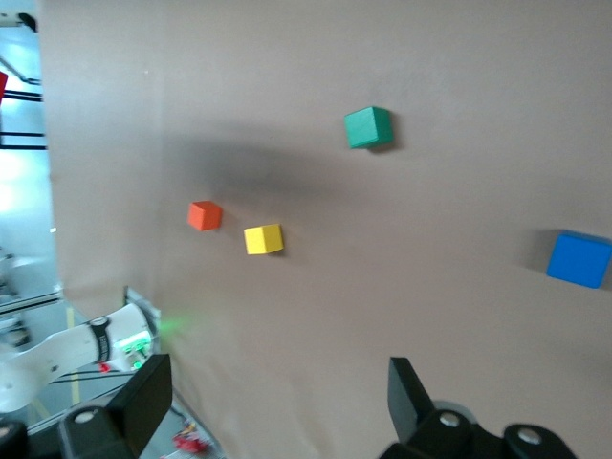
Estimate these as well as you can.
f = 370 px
Okay, how far behind point <445, 334> does point <226, 163> sit? Tell me briefly.
Answer:
Close to 24.5cm.
Okay, how far behind point <409, 441> does point <274, 106> sit? Tell me briefly.
Answer:
Close to 59.4cm.
Okay, how far behind point <547, 296> does point <288, 284> sit? Tell me briefly.
Answer:
Close to 27.6cm.
What is the depth value of point <488, 215>? Tell me briefly.
Answer:
Maybe 49.0cm.
